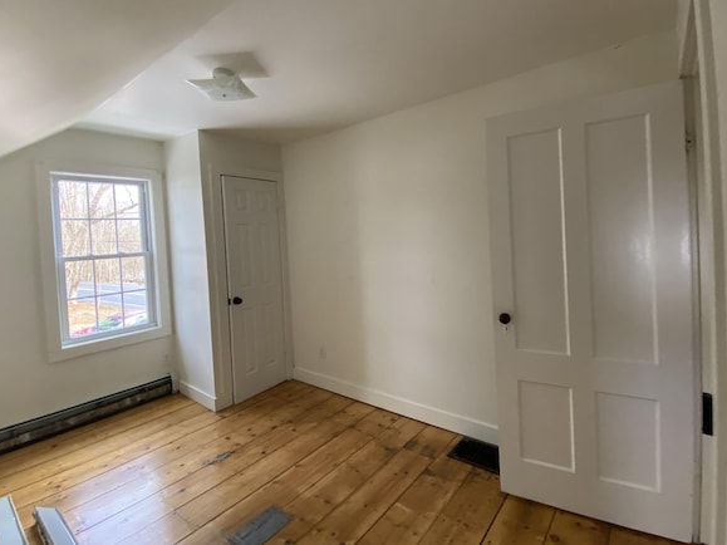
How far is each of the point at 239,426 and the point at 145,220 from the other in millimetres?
2136

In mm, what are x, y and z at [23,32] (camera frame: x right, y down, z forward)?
(-955, -674, 1016)

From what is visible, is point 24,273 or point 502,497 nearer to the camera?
point 502,497

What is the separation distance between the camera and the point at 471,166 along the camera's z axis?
2.52 metres

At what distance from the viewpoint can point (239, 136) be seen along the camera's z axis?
334 cm

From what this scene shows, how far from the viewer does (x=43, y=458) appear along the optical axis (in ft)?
8.36

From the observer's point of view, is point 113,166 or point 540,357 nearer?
point 540,357

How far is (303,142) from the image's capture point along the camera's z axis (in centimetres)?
357

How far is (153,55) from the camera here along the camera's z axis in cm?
166

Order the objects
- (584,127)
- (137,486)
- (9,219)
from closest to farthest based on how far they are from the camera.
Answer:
(584,127), (137,486), (9,219)

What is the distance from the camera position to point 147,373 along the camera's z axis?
347cm

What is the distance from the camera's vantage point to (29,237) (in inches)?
110

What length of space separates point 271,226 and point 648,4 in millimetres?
3077

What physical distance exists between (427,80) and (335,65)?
0.62 meters

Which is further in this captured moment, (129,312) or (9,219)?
(129,312)

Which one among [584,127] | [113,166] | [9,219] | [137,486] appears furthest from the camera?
[113,166]

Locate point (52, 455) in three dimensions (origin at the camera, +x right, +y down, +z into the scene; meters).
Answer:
(-2.23, 1.31, 2.59)

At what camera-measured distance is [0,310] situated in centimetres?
267

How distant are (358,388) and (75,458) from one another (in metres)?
2.13

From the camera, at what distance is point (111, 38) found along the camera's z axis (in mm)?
1313

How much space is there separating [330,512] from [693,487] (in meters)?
1.70

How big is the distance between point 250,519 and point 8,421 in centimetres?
220

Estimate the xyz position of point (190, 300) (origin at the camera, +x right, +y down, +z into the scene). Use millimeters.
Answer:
(-1619, 264, 3410)
